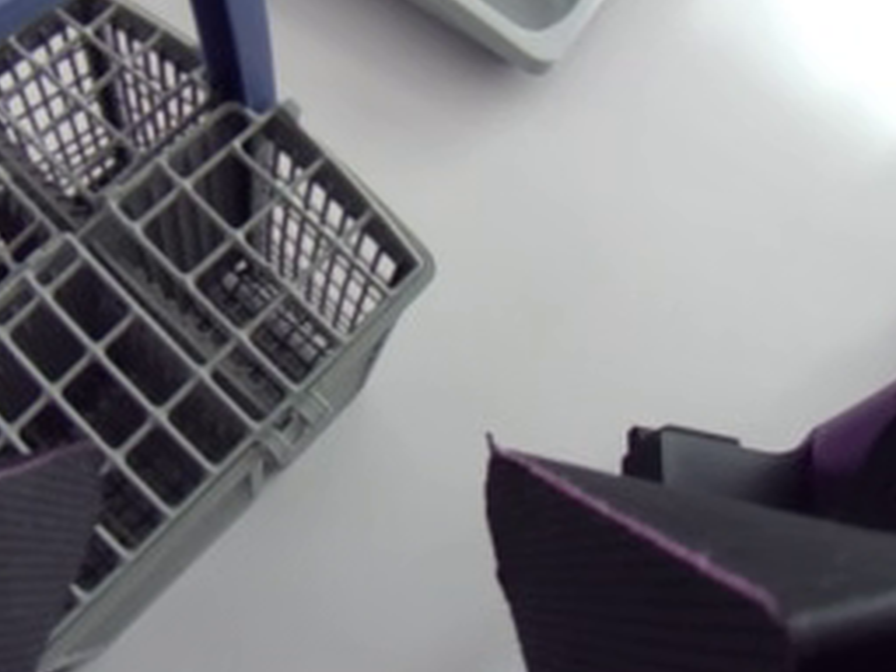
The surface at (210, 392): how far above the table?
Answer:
Its height is 12.1 centimetres.
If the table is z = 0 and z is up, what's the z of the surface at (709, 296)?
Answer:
It's 0.0 centimetres up.
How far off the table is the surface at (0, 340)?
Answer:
It's 12.7 centimetres up.
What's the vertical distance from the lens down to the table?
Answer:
The camera is at 30.6 centimetres.
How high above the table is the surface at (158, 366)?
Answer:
It's 11.7 centimetres up.
